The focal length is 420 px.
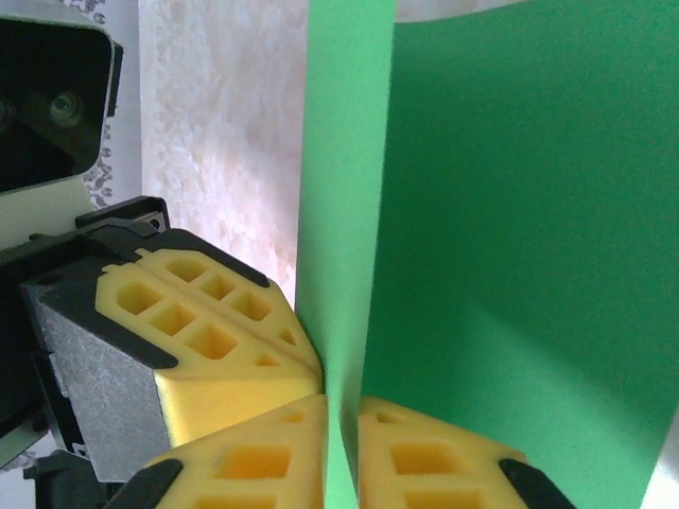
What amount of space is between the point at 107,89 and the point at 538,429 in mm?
152

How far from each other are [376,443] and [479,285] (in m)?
0.064

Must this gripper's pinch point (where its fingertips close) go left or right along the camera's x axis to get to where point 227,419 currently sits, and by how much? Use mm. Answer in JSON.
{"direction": "left", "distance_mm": 28}

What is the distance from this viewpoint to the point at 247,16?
24.2cm

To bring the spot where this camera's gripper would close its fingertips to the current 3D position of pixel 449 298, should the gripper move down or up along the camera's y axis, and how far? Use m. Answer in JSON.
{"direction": "up", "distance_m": 0.023}

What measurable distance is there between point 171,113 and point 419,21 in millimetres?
360

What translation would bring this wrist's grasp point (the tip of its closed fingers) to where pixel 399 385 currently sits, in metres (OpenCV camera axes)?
(0.021, 0.010, 0.057)

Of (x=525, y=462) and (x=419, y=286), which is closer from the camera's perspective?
(x=525, y=462)

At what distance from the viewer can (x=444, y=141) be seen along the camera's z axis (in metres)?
0.125

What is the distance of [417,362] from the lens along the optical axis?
142 millimetres

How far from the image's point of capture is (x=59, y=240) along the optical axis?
121 millimetres

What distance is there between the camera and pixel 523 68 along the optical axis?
10.2cm

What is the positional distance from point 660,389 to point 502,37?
89mm

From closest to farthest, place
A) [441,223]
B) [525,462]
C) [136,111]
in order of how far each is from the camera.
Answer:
[525,462], [441,223], [136,111]

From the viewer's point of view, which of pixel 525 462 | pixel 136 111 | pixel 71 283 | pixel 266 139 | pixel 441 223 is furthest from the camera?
pixel 136 111

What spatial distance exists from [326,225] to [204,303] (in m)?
0.046

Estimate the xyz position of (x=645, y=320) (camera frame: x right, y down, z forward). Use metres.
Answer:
(0.062, 0.013, 0.084)

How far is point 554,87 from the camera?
0.096 metres

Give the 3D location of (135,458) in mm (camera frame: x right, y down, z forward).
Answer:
(-54, 53, 109)

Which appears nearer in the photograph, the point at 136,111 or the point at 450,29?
the point at 450,29

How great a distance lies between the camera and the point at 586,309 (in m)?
0.094

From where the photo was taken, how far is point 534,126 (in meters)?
0.101

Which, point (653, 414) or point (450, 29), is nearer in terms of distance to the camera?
point (653, 414)

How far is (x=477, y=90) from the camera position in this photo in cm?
11.3

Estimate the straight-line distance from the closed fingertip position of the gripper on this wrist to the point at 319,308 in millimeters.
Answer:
26

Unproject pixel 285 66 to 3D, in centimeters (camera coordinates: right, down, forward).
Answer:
(-2.7, -9.6, 20.7)
